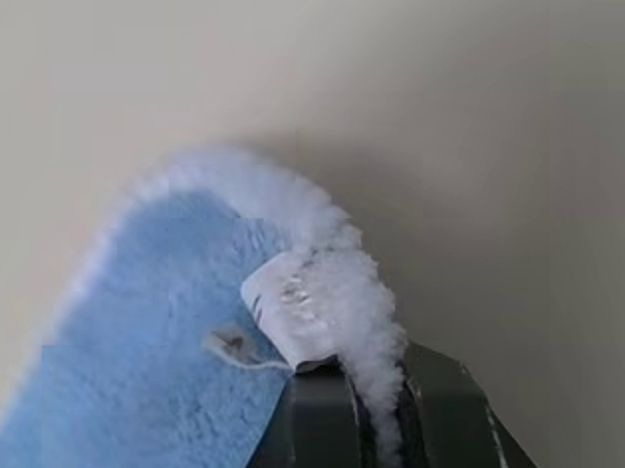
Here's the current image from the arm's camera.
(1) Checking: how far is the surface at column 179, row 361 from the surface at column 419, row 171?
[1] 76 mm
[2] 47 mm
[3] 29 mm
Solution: [2] 47 mm
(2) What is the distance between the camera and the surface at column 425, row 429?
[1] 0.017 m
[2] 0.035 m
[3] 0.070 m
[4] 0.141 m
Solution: [3] 0.070 m
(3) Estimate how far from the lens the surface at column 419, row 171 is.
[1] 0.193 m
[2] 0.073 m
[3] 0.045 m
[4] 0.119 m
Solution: [4] 0.119 m
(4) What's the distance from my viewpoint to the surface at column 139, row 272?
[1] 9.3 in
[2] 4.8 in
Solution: [2] 4.8 in
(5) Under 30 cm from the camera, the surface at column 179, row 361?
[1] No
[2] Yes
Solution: [2] Yes
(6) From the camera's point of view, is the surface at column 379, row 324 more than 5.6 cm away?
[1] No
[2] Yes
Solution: [2] Yes
